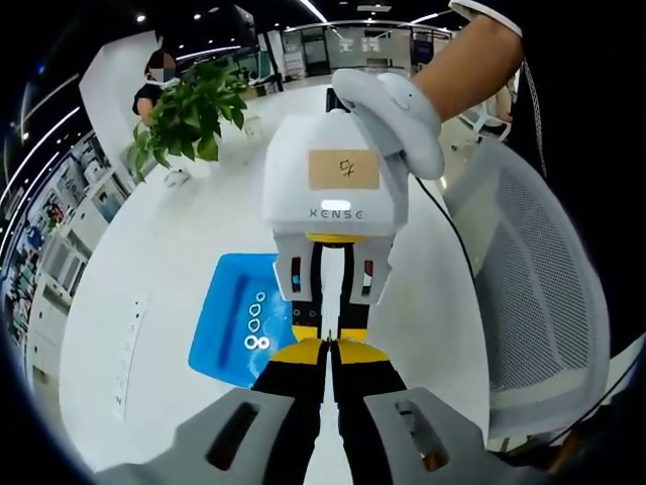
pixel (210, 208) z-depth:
44.7 centimetres
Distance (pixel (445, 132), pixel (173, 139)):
279.2 centimetres
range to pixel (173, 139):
37.0 centimetres
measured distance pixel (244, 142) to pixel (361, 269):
72.4 centimetres
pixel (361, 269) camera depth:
14.9 centimetres
